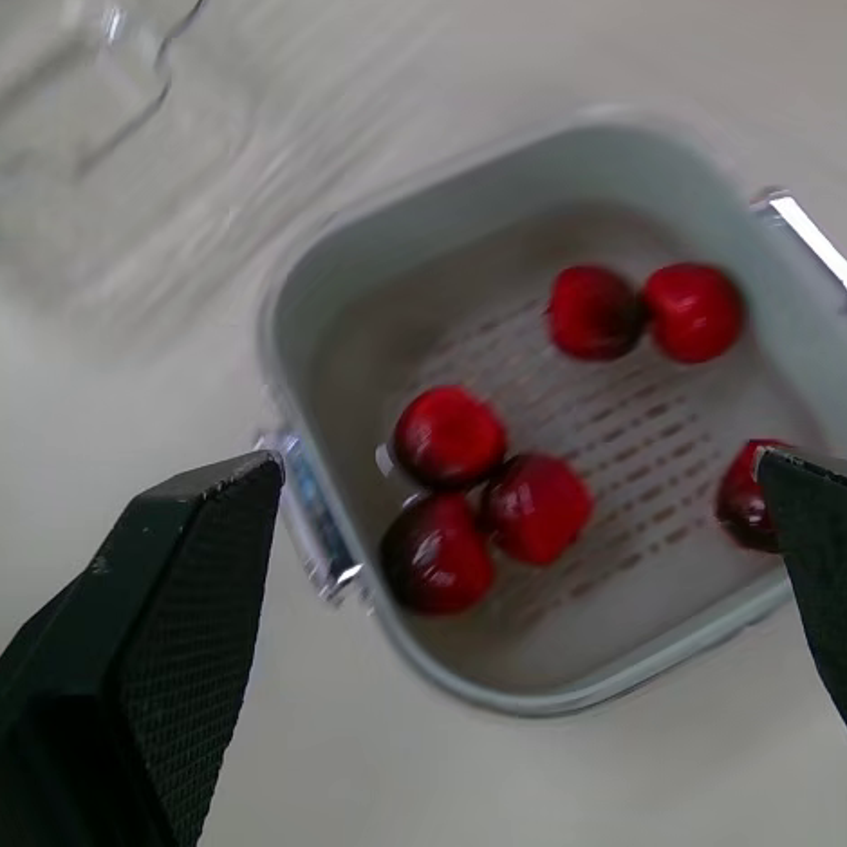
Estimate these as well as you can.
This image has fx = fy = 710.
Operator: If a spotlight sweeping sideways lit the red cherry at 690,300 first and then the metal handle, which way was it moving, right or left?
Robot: Left
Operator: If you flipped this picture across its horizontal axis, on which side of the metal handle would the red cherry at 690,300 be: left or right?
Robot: Right
